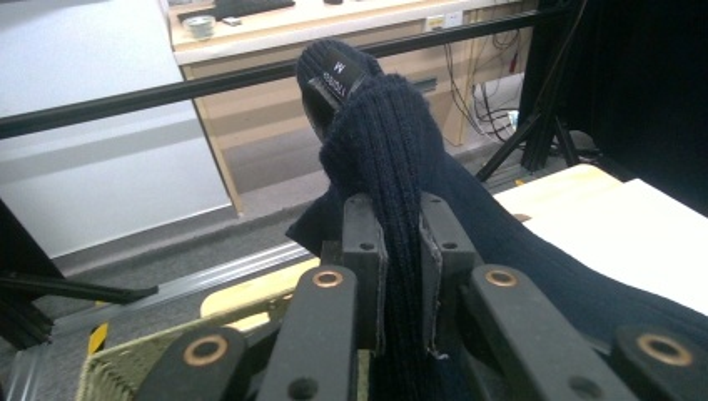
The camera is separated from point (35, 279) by 43 in.
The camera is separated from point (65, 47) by 41 in.
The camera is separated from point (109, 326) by 48 in.
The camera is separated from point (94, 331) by 47 in.
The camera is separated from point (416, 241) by 4 in.
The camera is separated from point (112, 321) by 48 in.
